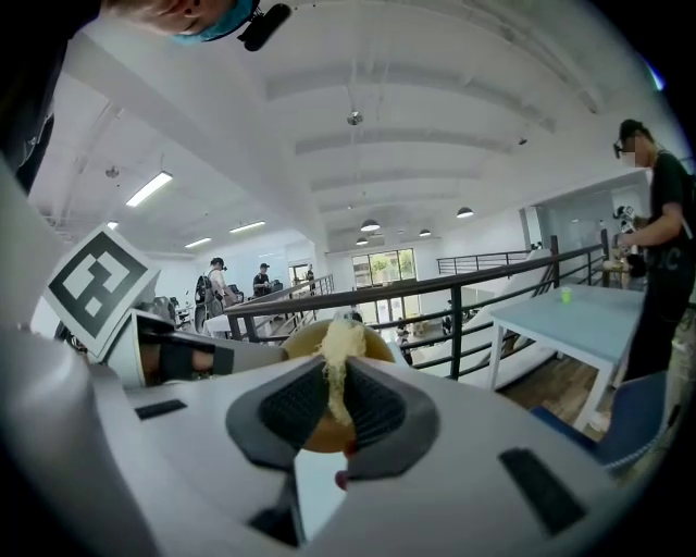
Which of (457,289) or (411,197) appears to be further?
(411,197)

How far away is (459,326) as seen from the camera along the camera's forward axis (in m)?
0.922

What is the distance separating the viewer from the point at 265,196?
1.776 meters

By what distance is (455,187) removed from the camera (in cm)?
452.2

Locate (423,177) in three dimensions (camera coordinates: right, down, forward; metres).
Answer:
(2.367, -2.812, 3.938)

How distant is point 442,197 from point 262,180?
6033mm

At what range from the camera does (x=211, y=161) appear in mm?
918

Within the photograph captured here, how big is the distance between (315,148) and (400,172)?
245.7 cm

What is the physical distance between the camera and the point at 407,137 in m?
2.616

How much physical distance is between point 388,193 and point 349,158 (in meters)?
2.166

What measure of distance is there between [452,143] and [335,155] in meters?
2.658

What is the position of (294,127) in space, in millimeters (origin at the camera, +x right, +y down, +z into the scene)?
(-772, -2535, 2161)

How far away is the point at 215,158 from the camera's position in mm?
916

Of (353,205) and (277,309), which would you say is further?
(353,205)

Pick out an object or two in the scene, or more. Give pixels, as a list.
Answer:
- person (657, 251)
- pale blue table (576, 317)

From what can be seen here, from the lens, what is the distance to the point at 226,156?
0.970 m

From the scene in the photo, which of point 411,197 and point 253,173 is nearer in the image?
point 253,173

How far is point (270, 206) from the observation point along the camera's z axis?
2.016 meters
